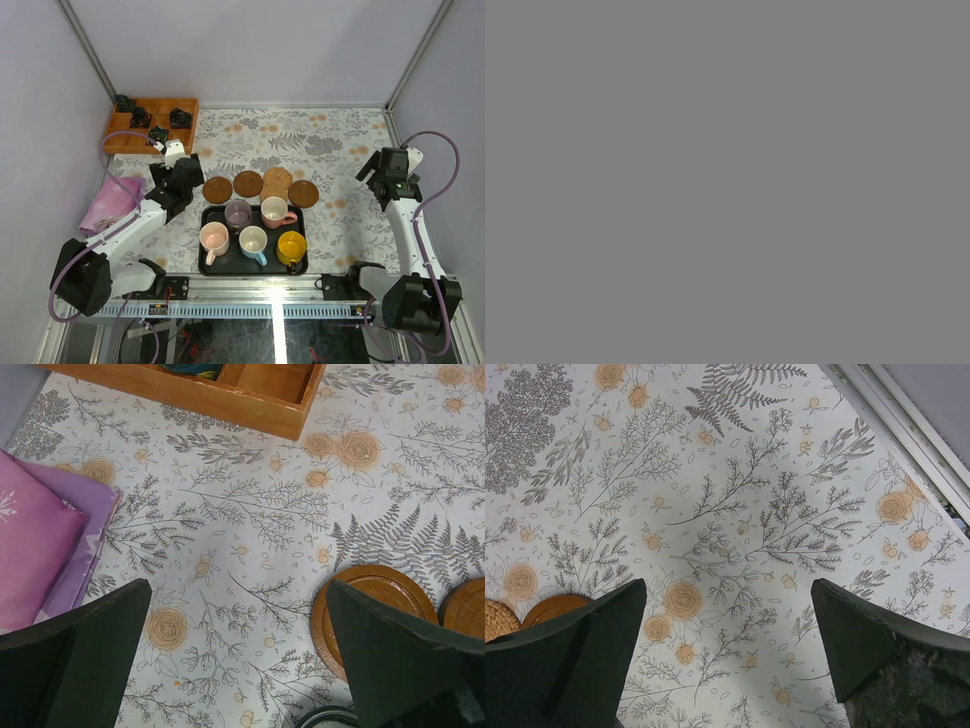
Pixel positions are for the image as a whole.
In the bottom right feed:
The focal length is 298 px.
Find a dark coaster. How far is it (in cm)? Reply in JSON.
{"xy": [557, 607], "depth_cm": 30.4}
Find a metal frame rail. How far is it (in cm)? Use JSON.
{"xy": [909, 417], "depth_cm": 27.5}
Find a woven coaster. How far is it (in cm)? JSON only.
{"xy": [495, 618], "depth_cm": 32.1}
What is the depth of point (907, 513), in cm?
27.5
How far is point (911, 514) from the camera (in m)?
0.275
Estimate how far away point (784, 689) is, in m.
0.295
